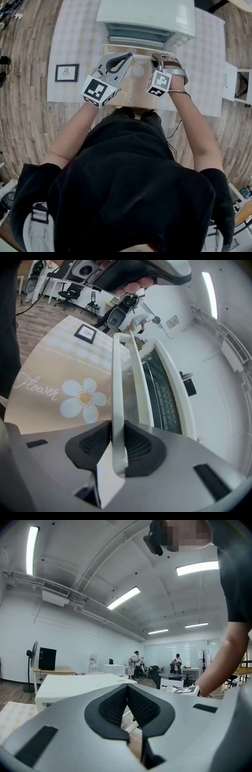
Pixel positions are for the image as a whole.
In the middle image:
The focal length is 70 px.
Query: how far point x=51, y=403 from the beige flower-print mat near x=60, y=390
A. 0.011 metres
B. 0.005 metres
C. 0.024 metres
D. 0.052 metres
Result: D.
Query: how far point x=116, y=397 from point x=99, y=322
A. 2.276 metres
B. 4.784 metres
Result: A.
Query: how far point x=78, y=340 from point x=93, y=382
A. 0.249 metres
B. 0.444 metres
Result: A.
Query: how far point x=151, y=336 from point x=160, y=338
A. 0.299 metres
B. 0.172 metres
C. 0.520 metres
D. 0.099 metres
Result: C.
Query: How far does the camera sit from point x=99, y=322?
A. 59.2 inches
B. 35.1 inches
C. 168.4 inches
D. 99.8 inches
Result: A.
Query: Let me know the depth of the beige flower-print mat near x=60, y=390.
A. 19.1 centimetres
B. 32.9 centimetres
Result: A.
